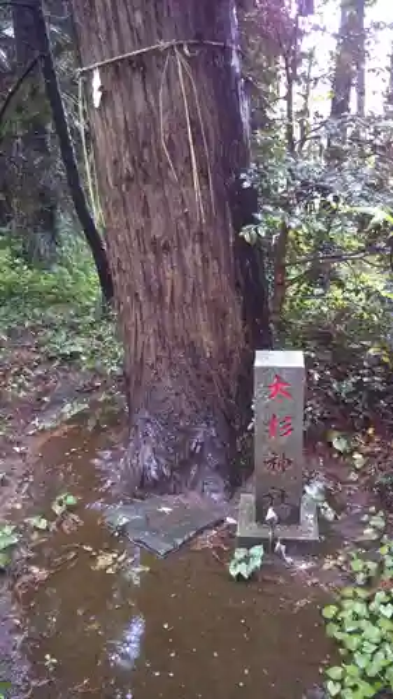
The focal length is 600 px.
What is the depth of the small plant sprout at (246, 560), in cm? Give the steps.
Edges: (229, 562), (262, 562)
Actual size ~ 18.6 cm
Apparent size = 262 - 229 = 33 px
Distance = focal length * actual size / apparent size = 600 * 18.6 / 33 = 338.2 cm
